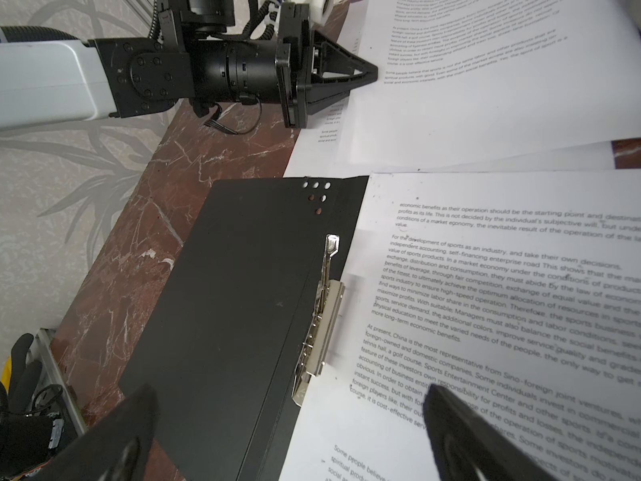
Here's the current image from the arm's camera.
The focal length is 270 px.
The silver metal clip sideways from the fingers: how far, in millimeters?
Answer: 37 mm right, more or less.
